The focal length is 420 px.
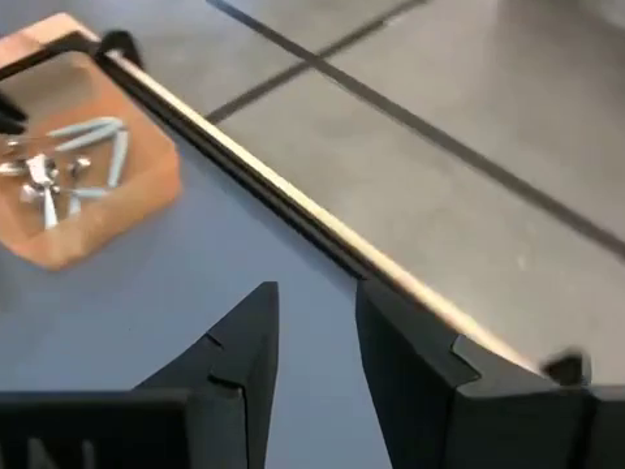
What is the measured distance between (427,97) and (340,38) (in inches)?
23.57

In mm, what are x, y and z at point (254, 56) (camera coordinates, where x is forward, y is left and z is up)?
(2095, 292, 888)

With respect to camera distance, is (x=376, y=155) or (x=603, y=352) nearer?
(x=603, y=352)

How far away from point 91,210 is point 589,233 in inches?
65.56

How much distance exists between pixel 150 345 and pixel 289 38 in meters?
2.133

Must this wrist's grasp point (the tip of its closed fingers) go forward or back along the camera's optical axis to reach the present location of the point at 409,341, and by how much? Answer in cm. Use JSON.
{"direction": "back", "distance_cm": 3.4}

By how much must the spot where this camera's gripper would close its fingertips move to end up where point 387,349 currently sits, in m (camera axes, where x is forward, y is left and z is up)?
(-0.024, -0.011, -0.004)

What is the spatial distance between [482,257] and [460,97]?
858mm

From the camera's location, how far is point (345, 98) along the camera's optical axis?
193.4cm

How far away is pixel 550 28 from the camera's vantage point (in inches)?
89.94

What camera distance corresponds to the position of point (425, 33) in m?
2.244

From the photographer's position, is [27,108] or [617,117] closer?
[27,108]

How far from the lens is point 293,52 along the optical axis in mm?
2132

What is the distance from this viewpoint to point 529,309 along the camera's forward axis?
1377 mm

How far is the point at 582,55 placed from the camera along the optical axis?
7.060ft

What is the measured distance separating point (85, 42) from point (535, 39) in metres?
2.304

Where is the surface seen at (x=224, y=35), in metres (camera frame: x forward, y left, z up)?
(2.206, 0.467, 1.051)

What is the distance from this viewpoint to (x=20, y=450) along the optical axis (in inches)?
1.29

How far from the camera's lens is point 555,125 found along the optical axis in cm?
187.0

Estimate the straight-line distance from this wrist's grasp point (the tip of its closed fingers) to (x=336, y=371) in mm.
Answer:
290

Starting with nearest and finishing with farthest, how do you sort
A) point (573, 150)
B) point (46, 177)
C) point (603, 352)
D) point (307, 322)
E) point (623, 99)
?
1. point (307, 322)
2. point (46, 177)
3. point (603, 352)
4. point (573, 150)
5. point (623, 99)

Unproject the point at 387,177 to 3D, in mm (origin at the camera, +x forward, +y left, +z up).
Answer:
(1671, -289, 221)

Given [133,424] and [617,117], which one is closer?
[133,424]

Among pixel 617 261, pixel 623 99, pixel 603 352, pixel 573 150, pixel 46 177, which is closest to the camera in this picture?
pixel 46 177

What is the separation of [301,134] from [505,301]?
1002 millimetres

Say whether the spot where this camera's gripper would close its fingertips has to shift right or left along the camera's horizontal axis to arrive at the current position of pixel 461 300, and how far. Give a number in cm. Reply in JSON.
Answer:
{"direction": "right", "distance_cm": 47.1}

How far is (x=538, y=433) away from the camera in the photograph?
1.83 inches
